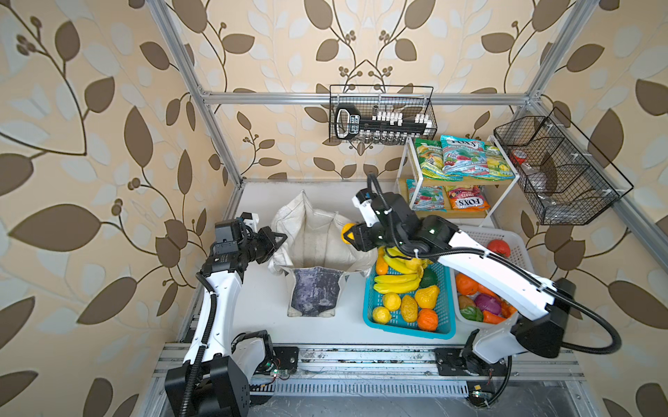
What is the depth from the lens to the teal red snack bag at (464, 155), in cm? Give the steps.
Edge pixels: (442, 155), (486, 155)
Real size ≈ 13.3 cm
Size in pixels = 486 - 442 = 44 px
Focal length ≈ 260 px
Depth = focal length × real size / size in pixels = 260 × 13.3 / 44 = 78.6 cm
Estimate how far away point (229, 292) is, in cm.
50.0
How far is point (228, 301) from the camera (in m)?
0.487
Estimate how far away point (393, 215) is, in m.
0.510
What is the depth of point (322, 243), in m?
1.007
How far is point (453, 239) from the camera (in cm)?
48.3
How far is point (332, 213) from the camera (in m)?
0.786
